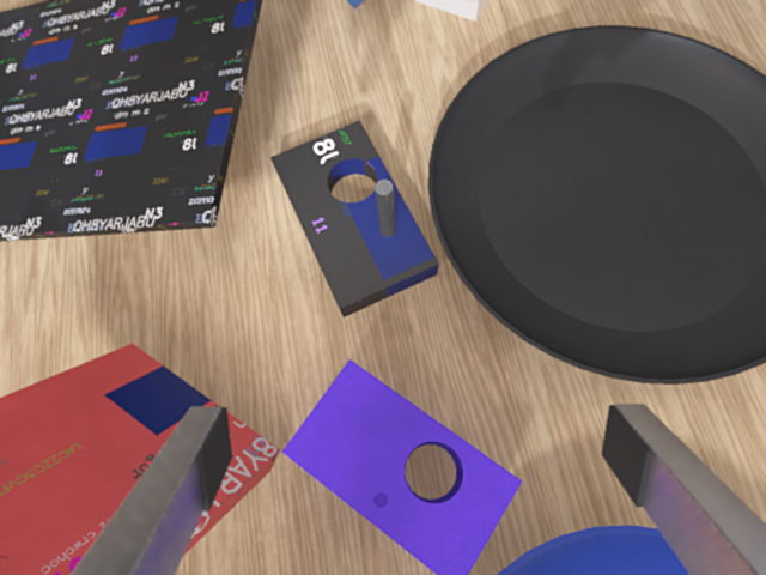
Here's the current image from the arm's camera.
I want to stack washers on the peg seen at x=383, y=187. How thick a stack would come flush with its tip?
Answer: roughly 1.7 in
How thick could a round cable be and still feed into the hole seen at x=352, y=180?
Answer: roughly 1.1 in
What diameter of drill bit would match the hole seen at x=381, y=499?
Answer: roughly 0.2 in
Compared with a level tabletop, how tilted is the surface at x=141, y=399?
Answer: roughly 51 degrees
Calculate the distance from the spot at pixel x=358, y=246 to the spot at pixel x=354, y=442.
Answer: roughly 4.1 in
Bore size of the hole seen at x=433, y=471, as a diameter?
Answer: roughly 1.0 in
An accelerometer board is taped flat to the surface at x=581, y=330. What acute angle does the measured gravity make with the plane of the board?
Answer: roughly 66 degrees
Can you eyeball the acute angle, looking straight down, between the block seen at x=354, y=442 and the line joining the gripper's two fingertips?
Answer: roughly 36 degrees
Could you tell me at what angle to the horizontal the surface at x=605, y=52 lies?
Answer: roughly 28 degrees
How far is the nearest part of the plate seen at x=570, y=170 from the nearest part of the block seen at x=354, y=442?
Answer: roughly 2.3 in
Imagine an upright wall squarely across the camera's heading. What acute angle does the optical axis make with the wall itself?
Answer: roughly 20 degrees
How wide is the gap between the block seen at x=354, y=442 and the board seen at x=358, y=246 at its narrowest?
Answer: roughly 1.2 in
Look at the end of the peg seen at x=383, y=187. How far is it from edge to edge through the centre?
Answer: roughly 0.3 in
